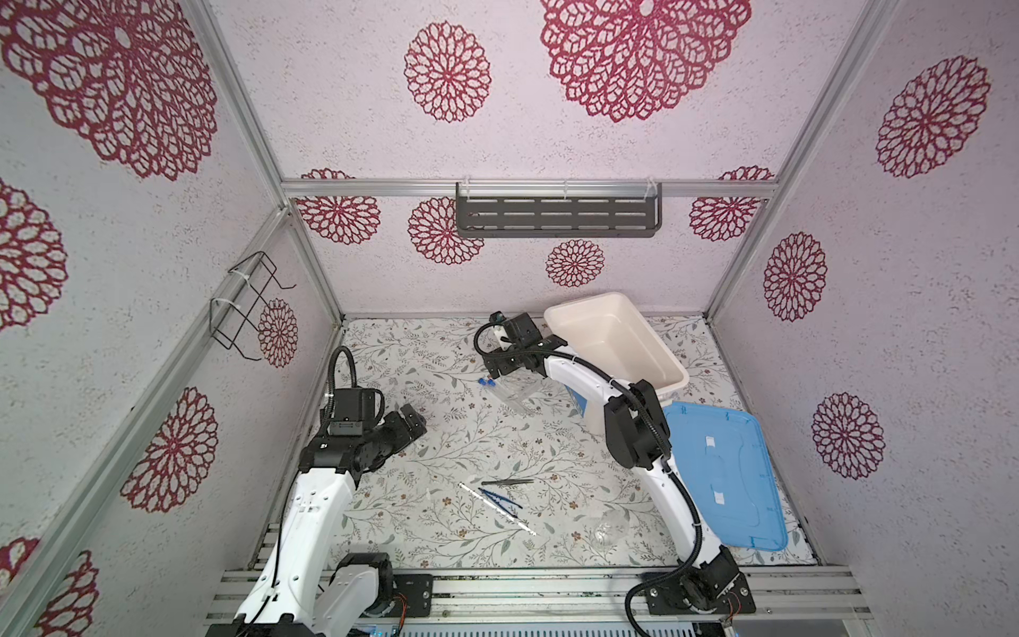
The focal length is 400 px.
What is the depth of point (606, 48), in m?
0.75
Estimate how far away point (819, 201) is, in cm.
86.2
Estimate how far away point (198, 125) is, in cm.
71.5
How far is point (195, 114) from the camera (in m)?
0.71
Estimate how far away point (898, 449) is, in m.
0.69
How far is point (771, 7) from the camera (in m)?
0.71
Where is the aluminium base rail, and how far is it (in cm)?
(567, 597), 76.8 cm
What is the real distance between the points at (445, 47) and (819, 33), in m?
0.71
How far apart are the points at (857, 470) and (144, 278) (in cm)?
129.6
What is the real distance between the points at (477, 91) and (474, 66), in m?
0.04
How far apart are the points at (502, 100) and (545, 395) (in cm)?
68.8
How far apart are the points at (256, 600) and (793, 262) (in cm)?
117.6
